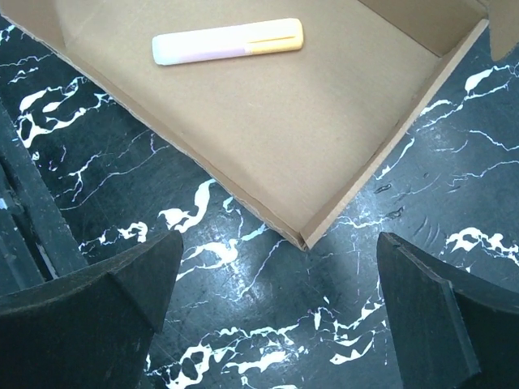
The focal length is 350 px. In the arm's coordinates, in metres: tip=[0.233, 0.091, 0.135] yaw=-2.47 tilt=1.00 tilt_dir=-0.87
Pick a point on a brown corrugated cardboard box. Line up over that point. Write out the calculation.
Brown corrugated cardboard box: at (290, 121)
Where the gripper would land: (285, 240)
Offset right in the image ≈ 0.001 m
Offset up in the image ≈ 0.093 m
Image right, in the arm's axes = (cos(yaw), sin(yaw)) = (cos(-2.47), sin(-2.47)) = (-0.783, -0.622)
Image up, in the arm's axes = (-sin(yaw), cos(yaw)) = (0.622, -0.783)
Move = offset right × image right + offset up × image up = 0.001 × (-0.783, -0.622) + 0.093 × (0.622, -0.783) = (0.057, -0.073) m
Target = tip + move = (0.233, 0.091) + (0.057, -0.073) = (0.290, 0.018) m
Length of the move = √(0.057² + (-0.073)²) = 0.093 m
Lined up to begin with (within 0.02 m)? 0.093 ≥ 0.02, so no
